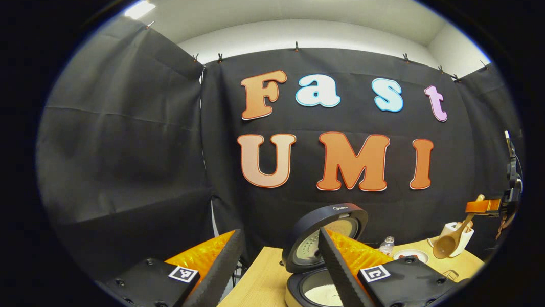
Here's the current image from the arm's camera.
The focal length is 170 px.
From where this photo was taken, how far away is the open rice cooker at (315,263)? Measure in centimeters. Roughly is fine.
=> 33
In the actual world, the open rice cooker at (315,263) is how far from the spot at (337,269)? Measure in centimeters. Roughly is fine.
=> 36
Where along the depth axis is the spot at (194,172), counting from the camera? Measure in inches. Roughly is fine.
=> 32
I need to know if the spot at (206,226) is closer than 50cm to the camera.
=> Nope
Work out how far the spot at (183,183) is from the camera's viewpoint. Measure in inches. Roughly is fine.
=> 28
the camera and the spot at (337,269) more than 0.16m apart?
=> Nope
